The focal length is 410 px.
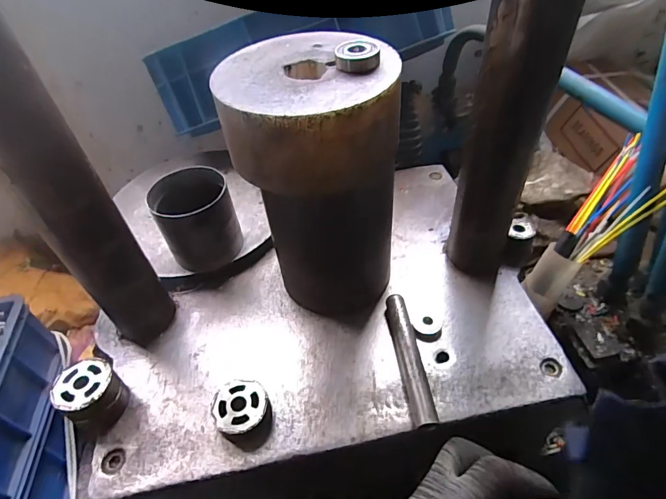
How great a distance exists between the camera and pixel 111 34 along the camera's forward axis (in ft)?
2.580

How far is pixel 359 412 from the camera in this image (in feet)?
1.272

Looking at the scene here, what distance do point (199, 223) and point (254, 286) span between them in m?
0.101

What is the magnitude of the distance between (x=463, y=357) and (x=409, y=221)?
0.203m

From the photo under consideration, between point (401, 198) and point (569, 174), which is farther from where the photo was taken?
point (569, 174)

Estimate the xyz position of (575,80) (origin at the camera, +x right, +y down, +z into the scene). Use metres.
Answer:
(0.312, -0.217, 0.530)

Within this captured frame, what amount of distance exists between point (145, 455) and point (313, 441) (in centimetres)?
15.3

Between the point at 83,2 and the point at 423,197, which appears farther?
the point at 83,2

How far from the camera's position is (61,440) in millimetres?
743

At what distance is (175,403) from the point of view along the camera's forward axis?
0.406 meters

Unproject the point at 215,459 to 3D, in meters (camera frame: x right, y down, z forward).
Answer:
(-0.104, 0.187, 0.368)

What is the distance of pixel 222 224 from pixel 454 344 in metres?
0.286

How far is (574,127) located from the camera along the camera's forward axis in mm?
869

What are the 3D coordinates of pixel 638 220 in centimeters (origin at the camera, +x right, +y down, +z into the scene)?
(34.2, -3.3, 46.1)

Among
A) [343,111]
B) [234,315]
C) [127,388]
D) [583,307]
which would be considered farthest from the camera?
[583,307]

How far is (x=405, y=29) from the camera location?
1.843 feet

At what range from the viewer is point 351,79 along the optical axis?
30.3cm

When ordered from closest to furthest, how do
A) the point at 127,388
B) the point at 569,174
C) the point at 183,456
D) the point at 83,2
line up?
the point at 183,456
the point at 127,388
the point at 569,174
the point at 83,2

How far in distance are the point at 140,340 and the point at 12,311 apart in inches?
16.30

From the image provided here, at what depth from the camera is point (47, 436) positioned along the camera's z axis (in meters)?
0.717

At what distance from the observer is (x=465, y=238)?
0.471 metres

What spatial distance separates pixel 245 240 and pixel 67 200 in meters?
0.219

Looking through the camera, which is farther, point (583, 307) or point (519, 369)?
point (583, 307)
